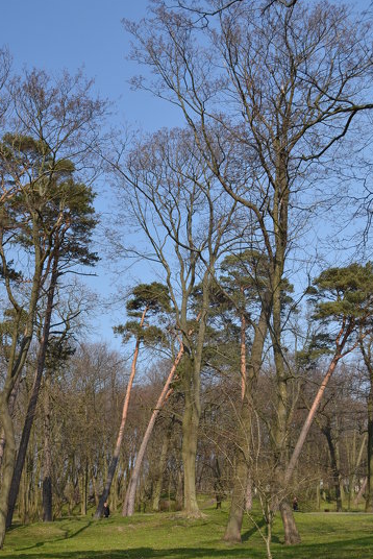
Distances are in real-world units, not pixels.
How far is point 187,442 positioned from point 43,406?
10436mm

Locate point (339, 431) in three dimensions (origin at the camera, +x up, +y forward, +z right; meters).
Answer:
(-9.19, 37.64, 9.22)

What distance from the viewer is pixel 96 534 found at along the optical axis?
2087 cm

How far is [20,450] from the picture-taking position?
2063 cm

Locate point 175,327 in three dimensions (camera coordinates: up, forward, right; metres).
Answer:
(-1.96, 24.94, -0.45)

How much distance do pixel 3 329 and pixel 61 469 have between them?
18.1m

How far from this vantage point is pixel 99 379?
4099 cm

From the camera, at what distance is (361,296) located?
83.2 feet

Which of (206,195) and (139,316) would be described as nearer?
(206,195)

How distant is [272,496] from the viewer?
879 cm

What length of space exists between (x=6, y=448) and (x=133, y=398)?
26.4 m

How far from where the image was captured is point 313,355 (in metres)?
28.2

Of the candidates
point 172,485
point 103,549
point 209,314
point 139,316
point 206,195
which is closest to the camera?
point 103,549

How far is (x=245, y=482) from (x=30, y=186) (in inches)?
402

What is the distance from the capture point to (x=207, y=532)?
20.0 m

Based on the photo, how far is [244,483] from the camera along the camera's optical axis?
10.3 m

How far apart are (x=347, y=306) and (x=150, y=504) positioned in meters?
23.2

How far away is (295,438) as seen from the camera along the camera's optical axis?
1613 inches

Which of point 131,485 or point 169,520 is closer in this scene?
point 169,520

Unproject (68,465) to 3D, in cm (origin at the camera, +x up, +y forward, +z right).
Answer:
(-1198, 3913, -761)

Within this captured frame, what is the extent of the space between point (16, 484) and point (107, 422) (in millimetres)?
15416

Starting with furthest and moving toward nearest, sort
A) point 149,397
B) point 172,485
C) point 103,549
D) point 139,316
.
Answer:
1. point 172,485
2. point 149,397
3. point 139,316
4. point 103,549

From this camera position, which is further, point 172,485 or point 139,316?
point 172,485
